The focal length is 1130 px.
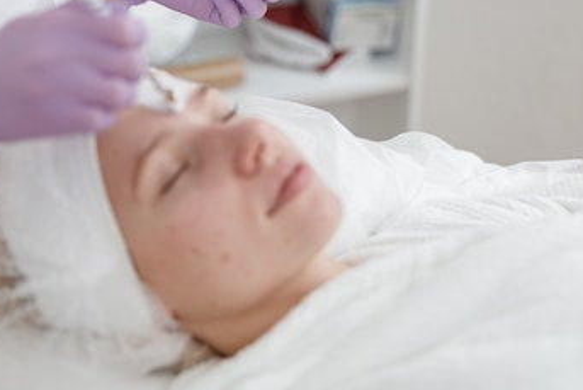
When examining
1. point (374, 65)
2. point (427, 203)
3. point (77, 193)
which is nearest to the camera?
point (77, 193)

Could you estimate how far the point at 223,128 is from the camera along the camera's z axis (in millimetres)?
1146

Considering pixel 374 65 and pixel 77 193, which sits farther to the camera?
pixel 374 65

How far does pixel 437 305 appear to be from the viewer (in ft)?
3.65

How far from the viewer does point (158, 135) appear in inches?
44.6

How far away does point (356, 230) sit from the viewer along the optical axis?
1322mm

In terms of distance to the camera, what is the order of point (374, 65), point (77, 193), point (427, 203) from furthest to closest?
point (374, 65) → point (427, 203) → point (77, 193)

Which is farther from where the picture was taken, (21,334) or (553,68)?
(553,68)

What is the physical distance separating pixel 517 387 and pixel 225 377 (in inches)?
10.7

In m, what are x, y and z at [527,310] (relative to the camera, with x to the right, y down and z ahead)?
(0.22, 0.11, 1.07)

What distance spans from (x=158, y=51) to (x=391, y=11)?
0.52 m

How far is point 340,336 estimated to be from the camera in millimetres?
1118

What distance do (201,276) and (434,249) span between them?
249 millimetres

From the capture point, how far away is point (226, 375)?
3.58ft

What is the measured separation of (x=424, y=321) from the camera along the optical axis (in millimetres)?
1105

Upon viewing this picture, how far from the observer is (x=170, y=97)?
1167mm

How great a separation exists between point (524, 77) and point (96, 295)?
1.67m

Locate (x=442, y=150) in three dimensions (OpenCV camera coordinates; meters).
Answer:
(0.20, -0.06, 1.52)

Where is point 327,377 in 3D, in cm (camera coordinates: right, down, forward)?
(3, 17, 109)

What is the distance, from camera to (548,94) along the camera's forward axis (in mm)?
2545

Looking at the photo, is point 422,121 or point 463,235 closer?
point 463,235

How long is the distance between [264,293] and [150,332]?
0.12 metres

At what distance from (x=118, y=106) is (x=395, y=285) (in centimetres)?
39
